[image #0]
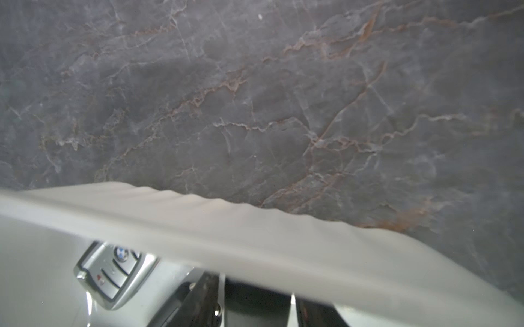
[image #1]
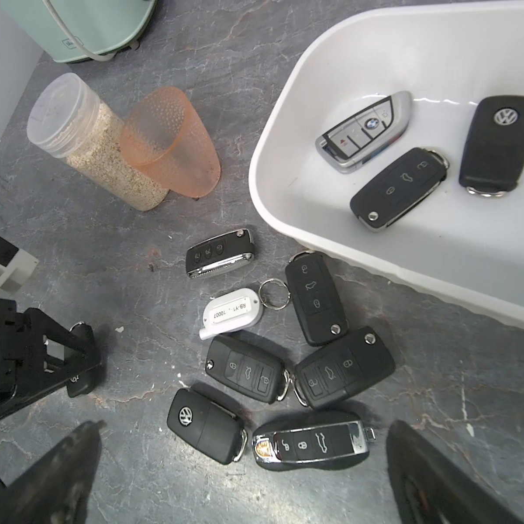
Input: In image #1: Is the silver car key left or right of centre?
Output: right
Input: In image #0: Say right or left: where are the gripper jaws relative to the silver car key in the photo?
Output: right
